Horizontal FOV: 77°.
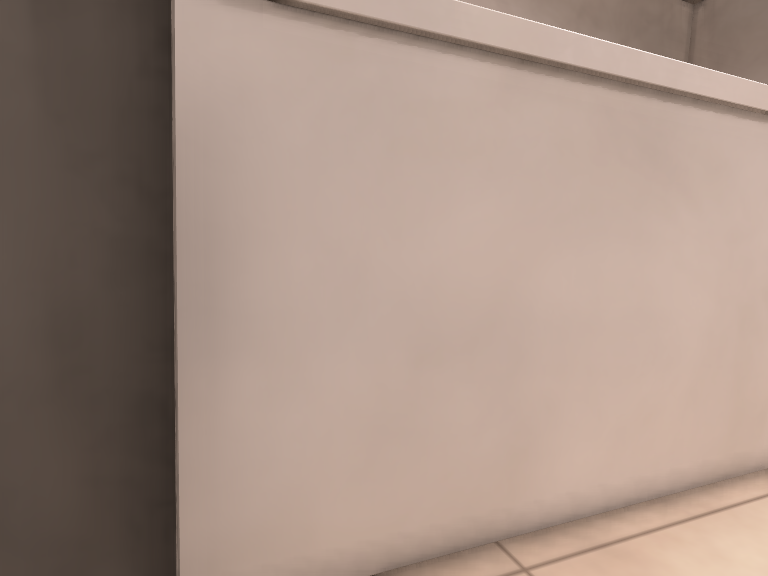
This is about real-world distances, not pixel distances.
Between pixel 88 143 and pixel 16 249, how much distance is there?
0.07 metres

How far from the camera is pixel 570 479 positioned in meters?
0.61

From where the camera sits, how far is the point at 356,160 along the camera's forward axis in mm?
447

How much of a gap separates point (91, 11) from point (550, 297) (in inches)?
19.34

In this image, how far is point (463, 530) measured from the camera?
54.9cm

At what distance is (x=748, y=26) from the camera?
476.1 centimetres

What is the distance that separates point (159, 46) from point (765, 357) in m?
0.90

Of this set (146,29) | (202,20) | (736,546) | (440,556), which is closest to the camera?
(146,29)

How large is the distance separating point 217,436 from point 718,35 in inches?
255.73

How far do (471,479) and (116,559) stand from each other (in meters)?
0.36

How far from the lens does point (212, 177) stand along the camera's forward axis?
39.9cm

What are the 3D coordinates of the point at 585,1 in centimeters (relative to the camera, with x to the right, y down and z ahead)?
(196.1, -278.8, 466.5)

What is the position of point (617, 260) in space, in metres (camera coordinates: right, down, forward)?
(0.291, -0.034, 0.597)

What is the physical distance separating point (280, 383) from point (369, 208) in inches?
7.24

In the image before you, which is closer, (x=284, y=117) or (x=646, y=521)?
(x=284, y=117)

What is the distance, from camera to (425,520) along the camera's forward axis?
1.726ft

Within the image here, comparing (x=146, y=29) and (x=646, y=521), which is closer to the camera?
(x=146, y=29)

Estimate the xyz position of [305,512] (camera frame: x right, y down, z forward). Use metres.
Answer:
(-0.077, 0.219, 0.468)

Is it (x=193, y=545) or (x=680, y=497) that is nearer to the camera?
(x=193, y=545)

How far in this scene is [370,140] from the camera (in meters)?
0.45

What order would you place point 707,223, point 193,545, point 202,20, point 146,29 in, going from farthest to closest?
1. point 707,223
2. point 193,545
3. point 202,20
4. point 146,29

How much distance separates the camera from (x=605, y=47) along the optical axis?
53.7 centimetres

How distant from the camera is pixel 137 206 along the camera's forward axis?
11.46 inches
